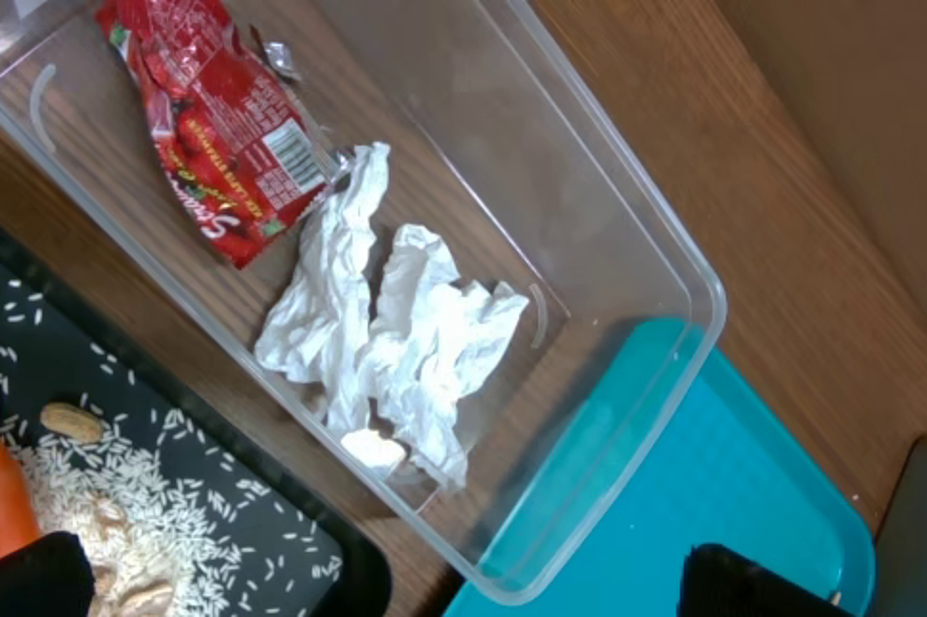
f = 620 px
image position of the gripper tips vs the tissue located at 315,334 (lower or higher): lower
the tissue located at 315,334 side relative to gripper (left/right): left
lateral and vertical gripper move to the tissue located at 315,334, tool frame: 1.3 in to the left, 2.1 in down
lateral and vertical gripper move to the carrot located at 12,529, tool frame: 5.8 in to the left, 3.9 in down
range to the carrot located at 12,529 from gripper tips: 8.3 in
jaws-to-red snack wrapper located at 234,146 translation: 2.7 in to the left, 1.2 in up, 8.7 in forward
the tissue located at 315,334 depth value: 11.7 in
